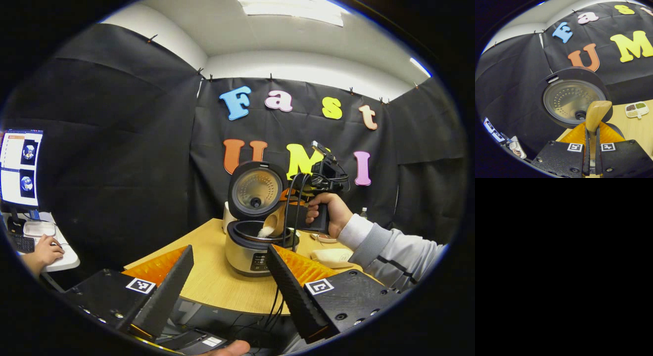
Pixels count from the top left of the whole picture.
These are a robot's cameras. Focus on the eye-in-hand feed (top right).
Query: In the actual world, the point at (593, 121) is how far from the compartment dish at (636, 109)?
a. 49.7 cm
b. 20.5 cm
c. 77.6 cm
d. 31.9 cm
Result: a
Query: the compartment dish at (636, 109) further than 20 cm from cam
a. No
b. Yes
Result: b
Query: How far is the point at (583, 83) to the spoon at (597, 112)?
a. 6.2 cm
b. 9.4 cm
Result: b
